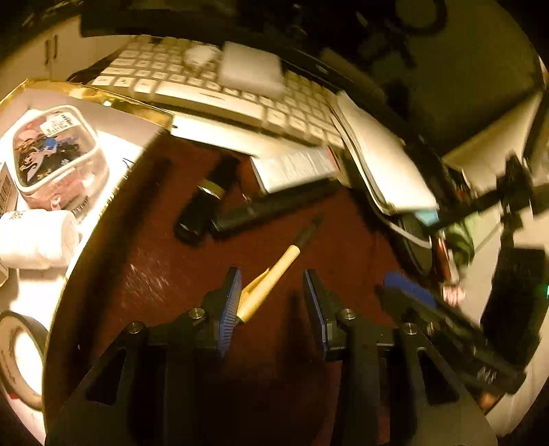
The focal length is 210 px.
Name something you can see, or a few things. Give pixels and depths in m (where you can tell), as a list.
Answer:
- white bottle (38, 237)
- clear plastic container (55, 158)
- white keyboard (206, 86): 0.161 m
- black pen (275, 206): 0.155 m
- tape roll (17, 360)
- short black tube (206, 202): 0.128 m

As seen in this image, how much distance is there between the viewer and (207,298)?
3.51 inches

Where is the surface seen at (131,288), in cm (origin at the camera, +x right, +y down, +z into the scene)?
(-8.0, 3.6, 9.8)

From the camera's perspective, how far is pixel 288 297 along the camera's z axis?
140 mm

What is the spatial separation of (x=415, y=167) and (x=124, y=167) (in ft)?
1.24

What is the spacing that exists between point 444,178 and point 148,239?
386 millimetres

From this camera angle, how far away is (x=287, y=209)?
0.17 metres

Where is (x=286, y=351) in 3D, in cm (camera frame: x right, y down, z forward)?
(0.9, 8.2, 12.0)

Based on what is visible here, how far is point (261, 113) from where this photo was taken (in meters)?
0.18

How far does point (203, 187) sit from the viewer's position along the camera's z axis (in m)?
0.13

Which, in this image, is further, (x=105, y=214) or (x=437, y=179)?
(x=437, y=179)

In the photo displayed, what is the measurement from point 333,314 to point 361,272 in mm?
122

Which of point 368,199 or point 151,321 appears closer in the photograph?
point 151,321

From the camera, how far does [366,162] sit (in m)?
0.20

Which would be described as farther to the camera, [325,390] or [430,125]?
[430,125]

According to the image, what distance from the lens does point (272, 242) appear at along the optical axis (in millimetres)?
155

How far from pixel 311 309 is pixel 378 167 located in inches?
7.26

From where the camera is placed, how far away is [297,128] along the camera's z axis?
0.635 ft
